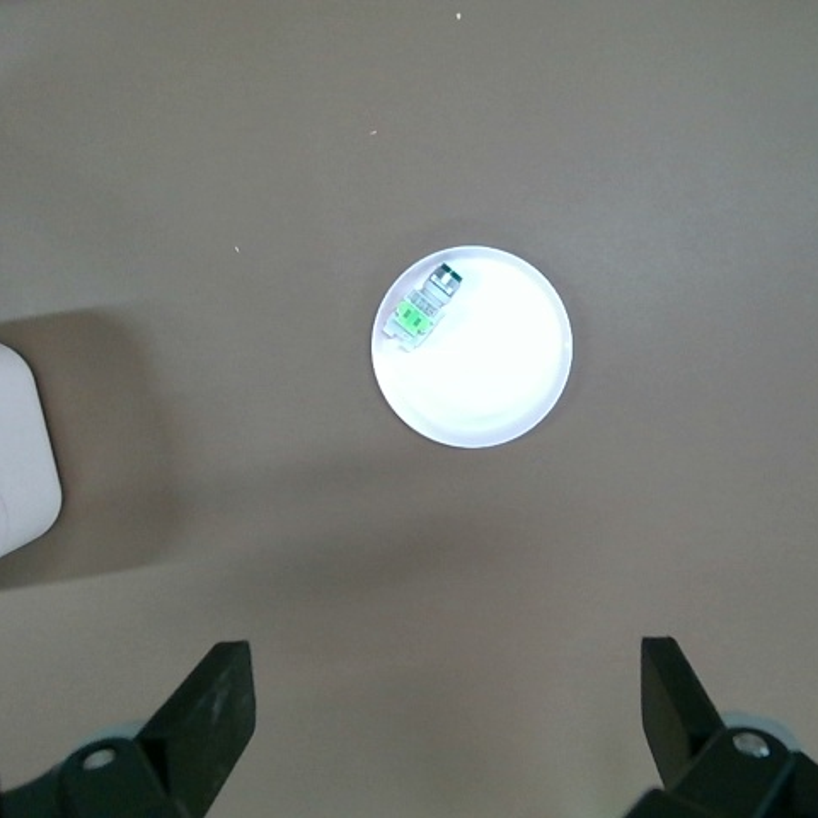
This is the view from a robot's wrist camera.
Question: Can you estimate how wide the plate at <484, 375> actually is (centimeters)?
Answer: 18.5 centimeters.

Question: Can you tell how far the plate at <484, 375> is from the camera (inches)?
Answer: 24.5 inches.

